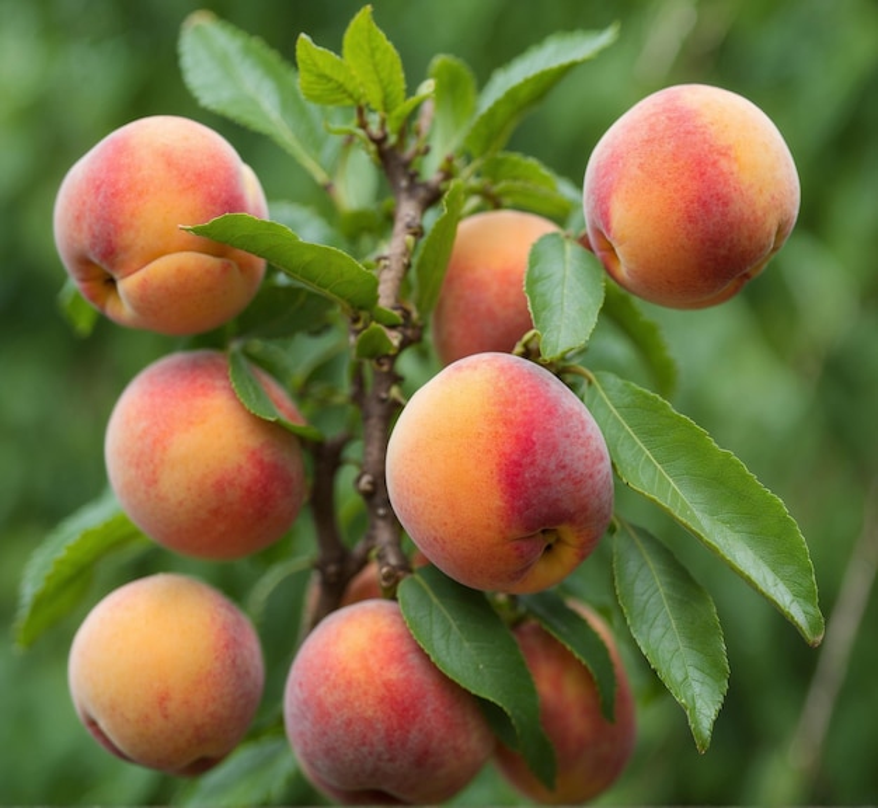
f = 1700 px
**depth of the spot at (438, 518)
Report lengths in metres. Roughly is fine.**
approx. 0.48 metres

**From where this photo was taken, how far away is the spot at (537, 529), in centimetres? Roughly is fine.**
approx. 48 centimetres

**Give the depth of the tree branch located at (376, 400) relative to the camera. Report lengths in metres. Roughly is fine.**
approx. 0.54 metres

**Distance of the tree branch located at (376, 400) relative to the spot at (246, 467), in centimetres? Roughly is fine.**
approx. 5 centimetres

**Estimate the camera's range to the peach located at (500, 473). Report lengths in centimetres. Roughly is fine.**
approx. 48 centimetres

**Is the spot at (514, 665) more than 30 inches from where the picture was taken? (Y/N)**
N

